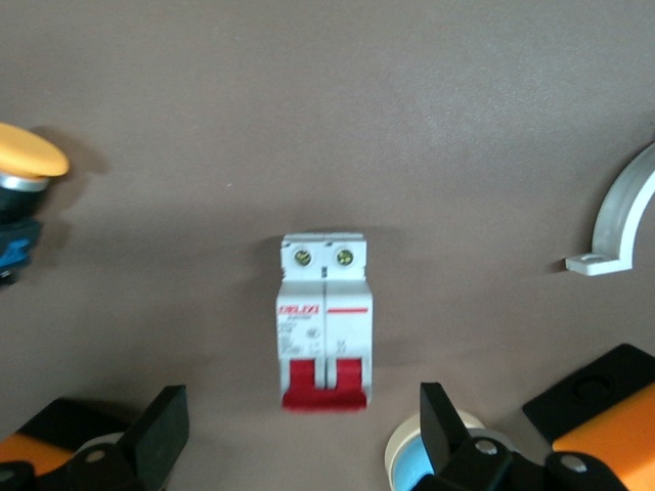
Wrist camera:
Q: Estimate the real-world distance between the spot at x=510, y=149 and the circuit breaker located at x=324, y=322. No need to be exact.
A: 13 centimeters
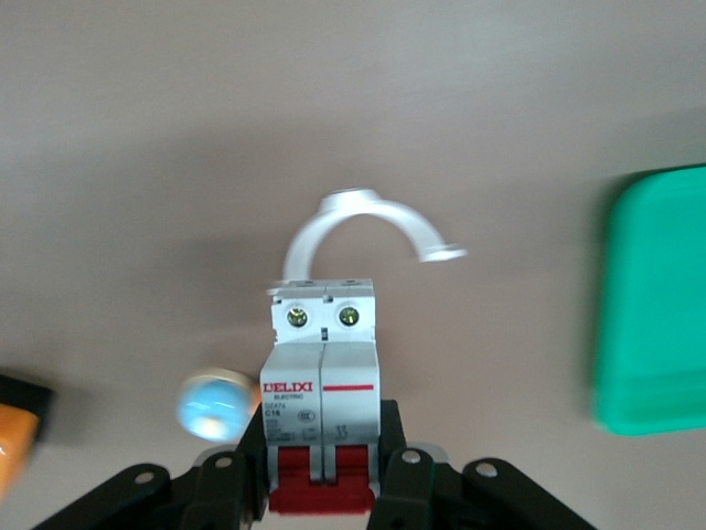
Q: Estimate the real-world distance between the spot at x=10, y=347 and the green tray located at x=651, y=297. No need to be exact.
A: 58 centimeters
